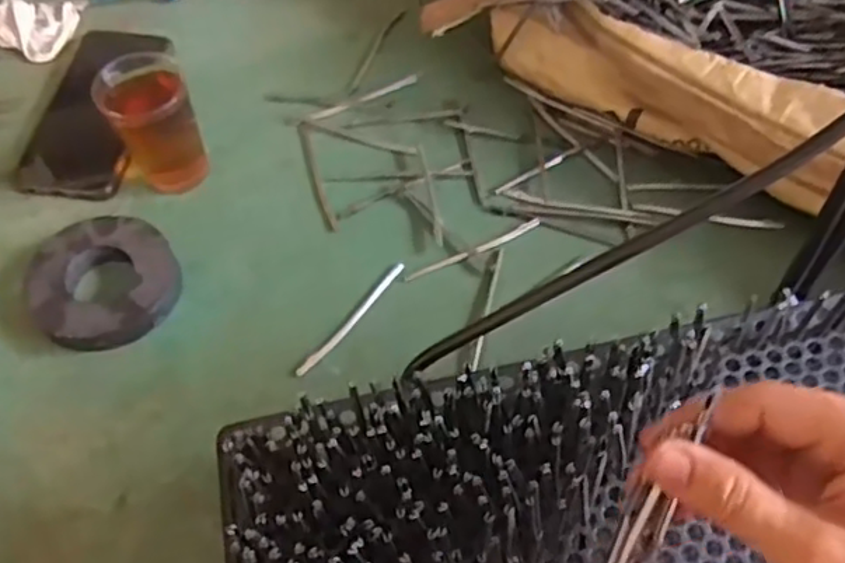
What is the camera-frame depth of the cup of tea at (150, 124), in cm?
54.4
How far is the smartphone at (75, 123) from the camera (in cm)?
60.2
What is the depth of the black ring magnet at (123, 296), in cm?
51.8
